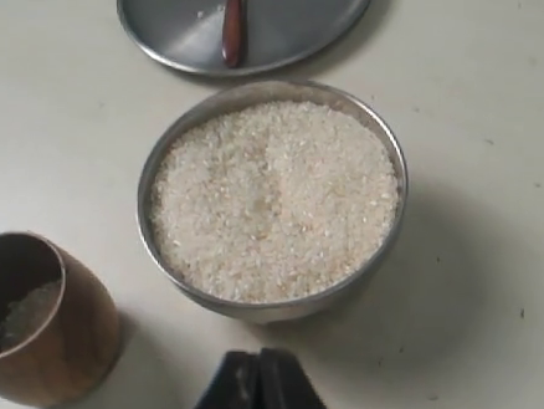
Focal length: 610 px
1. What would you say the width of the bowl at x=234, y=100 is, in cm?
Around 13.4cm, I'd say.
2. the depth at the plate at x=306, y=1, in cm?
The depth is 45.7cm.
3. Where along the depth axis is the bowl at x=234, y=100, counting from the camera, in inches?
Roughly 13.6in from the viewpoint.
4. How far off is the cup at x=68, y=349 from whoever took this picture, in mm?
The cup at x=68, y=349 sits about 287mm away.
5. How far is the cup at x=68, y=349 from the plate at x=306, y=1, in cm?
Straight line: 30.8cm.
